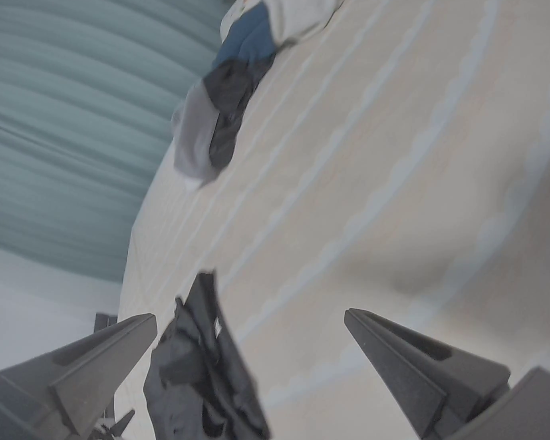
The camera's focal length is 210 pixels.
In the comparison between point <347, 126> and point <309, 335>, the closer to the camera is point <309, 335>.
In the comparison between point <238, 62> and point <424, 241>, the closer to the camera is point <424, 241>.
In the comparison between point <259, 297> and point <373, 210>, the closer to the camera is point <373, 210>.
